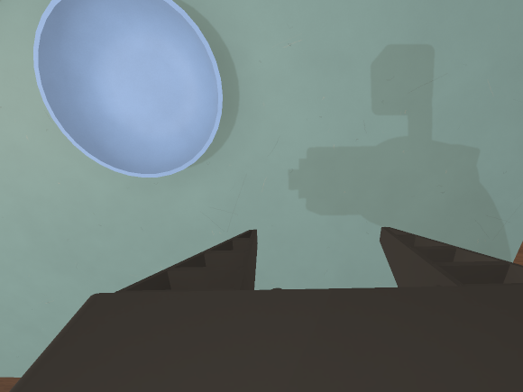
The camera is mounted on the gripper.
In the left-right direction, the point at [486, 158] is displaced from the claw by 16.0cm to the right.
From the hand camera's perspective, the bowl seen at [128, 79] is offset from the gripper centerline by 5.9cm up.
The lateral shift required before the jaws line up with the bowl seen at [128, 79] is 13.1cm to the left.
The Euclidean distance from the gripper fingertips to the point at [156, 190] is 19.2cm.
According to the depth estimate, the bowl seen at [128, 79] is 22.0cm from the camera.
